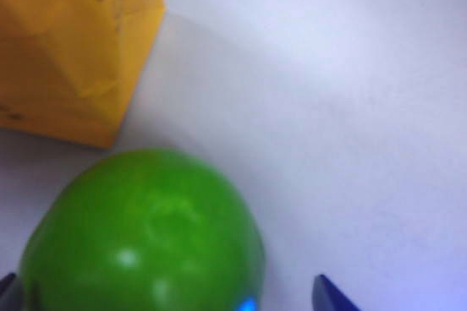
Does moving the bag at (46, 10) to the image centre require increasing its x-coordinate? Yes
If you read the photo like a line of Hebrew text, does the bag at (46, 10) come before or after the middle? After
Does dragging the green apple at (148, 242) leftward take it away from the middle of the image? Yes
